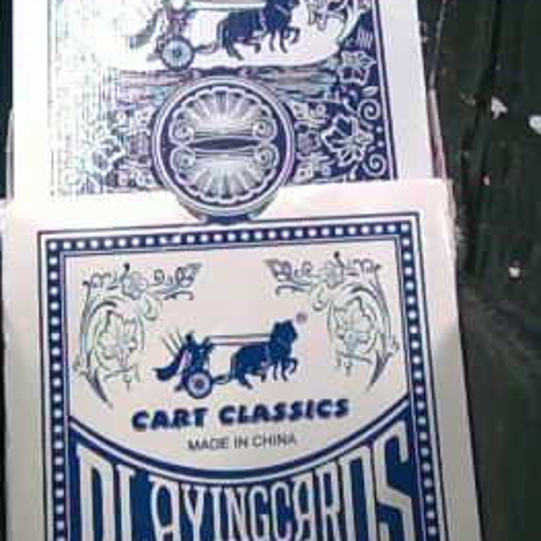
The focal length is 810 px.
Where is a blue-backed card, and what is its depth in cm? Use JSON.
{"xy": [217, 44], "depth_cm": 12.5}
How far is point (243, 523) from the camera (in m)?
0.106
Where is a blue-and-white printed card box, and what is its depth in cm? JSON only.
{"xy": [241, 437], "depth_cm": 10.8}
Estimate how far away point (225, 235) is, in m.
0.116
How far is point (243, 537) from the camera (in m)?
0.105
